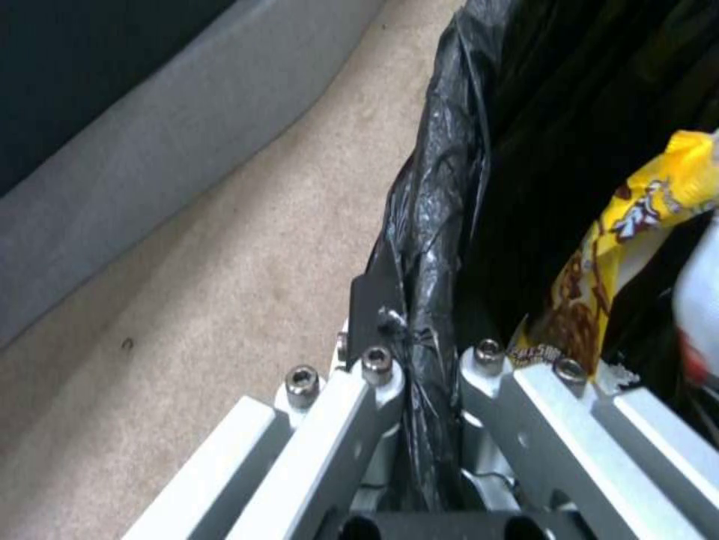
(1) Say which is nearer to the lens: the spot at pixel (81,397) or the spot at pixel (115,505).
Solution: spot at pixel (115,505)
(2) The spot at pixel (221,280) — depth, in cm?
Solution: 52.9
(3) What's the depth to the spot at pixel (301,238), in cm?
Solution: 54.5
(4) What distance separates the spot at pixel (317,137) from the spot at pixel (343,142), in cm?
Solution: 5.1
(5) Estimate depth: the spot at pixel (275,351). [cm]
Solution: 46.7
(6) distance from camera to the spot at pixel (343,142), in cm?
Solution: 63.0
